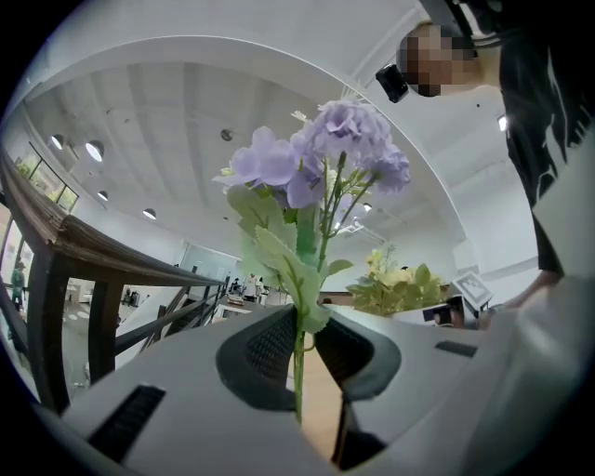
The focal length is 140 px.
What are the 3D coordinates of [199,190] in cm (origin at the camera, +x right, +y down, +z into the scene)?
(-311.4, -147.9, 373.2)

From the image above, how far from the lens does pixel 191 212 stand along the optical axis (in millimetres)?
4711

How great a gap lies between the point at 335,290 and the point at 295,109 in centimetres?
505.5

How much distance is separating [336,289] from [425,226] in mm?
3363

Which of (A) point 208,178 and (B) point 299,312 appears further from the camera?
(A) point 208,178

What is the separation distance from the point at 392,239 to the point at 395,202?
1.124 m

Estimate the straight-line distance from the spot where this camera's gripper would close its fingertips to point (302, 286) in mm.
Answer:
24

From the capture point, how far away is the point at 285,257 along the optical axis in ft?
0.305

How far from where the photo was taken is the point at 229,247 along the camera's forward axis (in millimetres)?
5696

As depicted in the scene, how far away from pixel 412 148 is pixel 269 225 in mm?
1360

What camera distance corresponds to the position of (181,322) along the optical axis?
2.977 meters

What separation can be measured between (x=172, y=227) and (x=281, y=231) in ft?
22.371

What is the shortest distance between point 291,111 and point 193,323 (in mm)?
2917

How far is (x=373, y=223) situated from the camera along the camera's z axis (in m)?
3.481

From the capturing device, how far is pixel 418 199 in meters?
2.486

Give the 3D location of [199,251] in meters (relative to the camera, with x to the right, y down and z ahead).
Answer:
(-4.300, 0.614, 5.309)

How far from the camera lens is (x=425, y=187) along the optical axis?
43.02 inches

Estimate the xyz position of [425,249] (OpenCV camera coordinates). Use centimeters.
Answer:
(284.7, 27.9, 253.3)

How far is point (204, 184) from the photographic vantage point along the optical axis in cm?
350.7

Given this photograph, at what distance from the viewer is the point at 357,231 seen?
343.5 centimetres

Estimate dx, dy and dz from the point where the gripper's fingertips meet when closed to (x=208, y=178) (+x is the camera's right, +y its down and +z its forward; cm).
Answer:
(-245.6, -166.4, 314.9)
